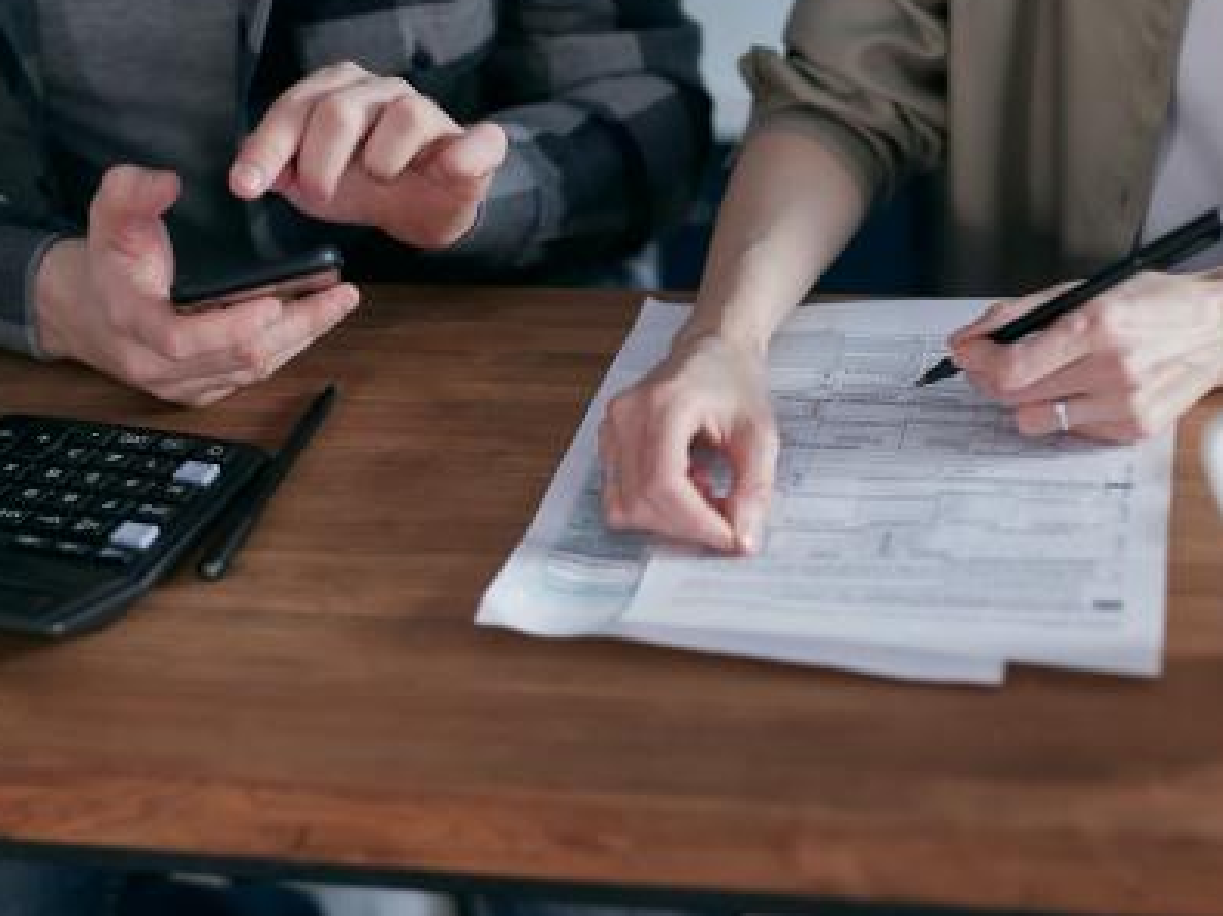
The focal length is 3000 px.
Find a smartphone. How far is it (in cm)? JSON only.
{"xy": [252, 276], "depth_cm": 118.6}
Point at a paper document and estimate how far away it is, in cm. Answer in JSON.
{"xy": [874, 524], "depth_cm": 107.8}
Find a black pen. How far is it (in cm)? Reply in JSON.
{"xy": [1103, 283], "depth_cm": 111.7}
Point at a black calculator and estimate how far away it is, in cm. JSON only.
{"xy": [32, 527], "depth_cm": 110.2}
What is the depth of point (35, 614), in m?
1.05
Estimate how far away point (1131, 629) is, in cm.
101.2
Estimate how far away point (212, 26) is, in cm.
142.9
